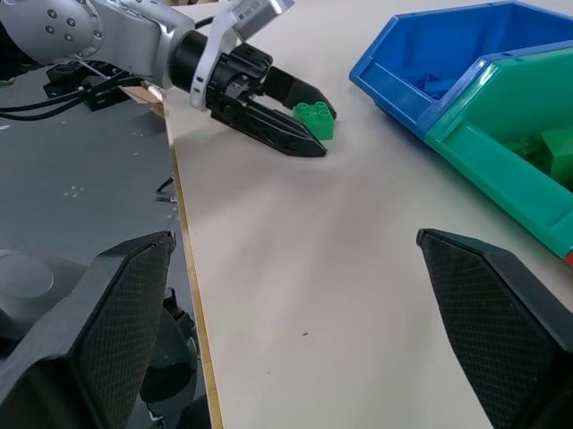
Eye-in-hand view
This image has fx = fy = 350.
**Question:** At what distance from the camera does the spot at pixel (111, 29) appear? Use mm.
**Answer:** 267 millimeters.

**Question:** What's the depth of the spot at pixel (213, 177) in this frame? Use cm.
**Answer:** 28.0 centimeters.

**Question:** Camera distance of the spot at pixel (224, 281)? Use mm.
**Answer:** 210 millimeters.

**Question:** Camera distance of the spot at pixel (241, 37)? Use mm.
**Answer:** 280 millimeters.

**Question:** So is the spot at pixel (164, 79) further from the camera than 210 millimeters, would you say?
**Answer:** Yes.

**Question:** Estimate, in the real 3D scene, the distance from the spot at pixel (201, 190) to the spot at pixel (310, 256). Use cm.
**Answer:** 10.2 centimeters.

